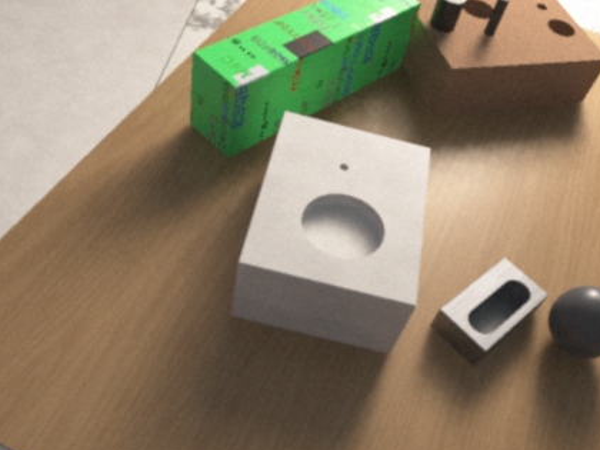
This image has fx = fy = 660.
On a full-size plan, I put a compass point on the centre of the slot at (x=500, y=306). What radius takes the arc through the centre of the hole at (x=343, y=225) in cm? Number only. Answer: 10.6
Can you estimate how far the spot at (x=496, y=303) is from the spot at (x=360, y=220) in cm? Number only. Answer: 10.9
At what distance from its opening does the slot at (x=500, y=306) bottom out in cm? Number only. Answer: 1.8
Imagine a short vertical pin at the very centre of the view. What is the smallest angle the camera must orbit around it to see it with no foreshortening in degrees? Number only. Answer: 48
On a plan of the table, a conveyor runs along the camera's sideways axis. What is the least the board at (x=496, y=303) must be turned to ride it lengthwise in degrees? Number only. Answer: 42
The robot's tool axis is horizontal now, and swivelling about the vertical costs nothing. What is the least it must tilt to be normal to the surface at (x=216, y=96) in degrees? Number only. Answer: 0
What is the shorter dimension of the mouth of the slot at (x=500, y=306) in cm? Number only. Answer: 1.8
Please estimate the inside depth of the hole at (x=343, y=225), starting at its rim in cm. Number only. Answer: 0.9
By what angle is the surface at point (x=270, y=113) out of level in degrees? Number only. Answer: 90
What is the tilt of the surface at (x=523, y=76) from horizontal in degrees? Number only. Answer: 90
